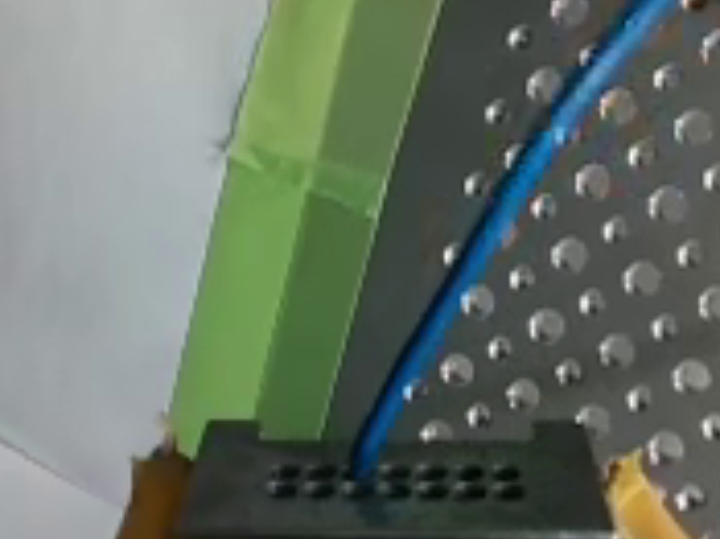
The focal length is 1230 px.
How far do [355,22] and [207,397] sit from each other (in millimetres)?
119

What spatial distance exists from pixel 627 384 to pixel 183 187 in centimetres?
14.3

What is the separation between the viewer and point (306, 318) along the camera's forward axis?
1.173 feet

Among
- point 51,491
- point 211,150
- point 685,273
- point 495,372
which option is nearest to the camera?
point 685,273

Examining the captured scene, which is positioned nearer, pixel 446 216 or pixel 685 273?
pixel 685 273

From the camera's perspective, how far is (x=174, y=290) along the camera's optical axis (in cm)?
37.4

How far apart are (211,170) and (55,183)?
0.188 feet

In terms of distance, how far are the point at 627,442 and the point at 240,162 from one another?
0.136 meters

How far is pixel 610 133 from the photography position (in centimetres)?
31.9

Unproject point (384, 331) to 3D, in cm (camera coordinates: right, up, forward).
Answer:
(0.7, -1.7, 34.8)

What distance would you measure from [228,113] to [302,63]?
0.090 feet

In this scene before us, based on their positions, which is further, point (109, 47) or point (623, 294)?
point (109, 47)

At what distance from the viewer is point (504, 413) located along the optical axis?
1.100 ft

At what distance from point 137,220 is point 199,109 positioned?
40mm

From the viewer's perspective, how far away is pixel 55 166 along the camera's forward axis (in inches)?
15.37

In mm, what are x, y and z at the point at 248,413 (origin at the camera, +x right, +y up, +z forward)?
(-33, -43, 367)

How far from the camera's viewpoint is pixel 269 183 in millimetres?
359

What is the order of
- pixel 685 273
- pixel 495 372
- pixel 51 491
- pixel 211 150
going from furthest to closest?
1. pixel 51 491
2. pixel 211 150
3. pixel 495 372
4. pixel 685 273

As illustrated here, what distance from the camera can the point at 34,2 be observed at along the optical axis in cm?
38.9

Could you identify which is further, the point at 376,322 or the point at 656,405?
the point at 376,322

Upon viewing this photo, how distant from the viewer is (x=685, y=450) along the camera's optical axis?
1.039 ft

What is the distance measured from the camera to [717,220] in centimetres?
31.0

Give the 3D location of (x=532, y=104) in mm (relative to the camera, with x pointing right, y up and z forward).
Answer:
(45, 43, 327)
